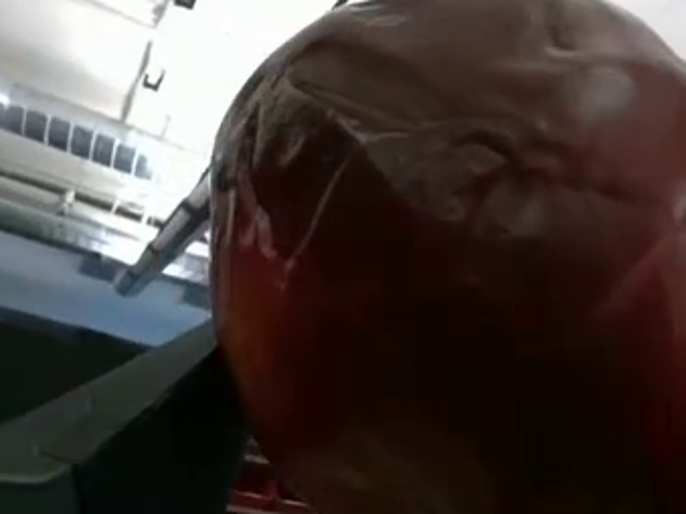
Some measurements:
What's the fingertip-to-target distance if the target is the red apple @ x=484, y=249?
0.041m
